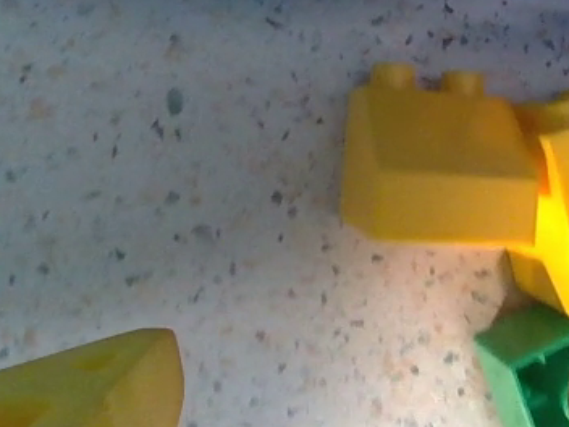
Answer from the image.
Of the green brick at pixel (x=537, y=387) or the loose yellow brick at pixel (x=435, y=172), which would a left-moving sweep hit last?
=> the loose yellow brick
Of the loose yellow brick at pixel (x=435, y=172) or the green brick at pixel (x=537, y=387), which one would someone be wrong to call the one on the left in this photo?
=> the green brick
